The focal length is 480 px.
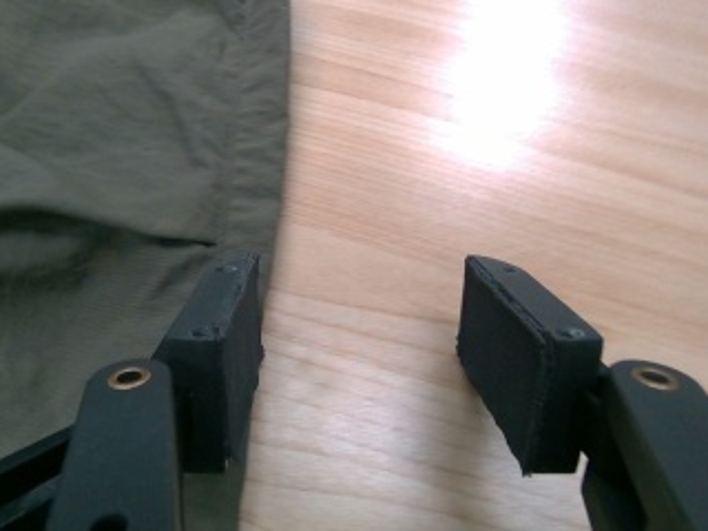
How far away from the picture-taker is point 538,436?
7.2cm

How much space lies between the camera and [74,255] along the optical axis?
10.6cm

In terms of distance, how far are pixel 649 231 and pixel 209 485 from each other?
4.97 inches

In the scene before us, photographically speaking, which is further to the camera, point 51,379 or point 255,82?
point 255,82

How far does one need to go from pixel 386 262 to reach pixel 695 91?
125 mm

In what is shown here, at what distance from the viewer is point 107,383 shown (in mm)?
66

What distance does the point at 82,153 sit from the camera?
0.131 meters

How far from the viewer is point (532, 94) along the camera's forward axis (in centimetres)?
16.2

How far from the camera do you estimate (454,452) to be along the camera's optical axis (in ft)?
0.333

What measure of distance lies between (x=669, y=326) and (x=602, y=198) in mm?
40

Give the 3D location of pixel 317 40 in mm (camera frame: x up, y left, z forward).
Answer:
(81, 13, 172)

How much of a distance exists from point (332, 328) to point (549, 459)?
0.181 ft

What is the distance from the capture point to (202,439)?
0.072m

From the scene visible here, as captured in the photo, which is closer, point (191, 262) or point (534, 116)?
point (191, 262)

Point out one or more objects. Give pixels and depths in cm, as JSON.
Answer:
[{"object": "fabric", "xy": [32, 167], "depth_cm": 12.3}]

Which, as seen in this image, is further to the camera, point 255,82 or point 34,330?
point 255,82

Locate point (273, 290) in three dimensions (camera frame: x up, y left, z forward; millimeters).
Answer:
(-6, 20, 119)

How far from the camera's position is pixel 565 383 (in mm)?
69
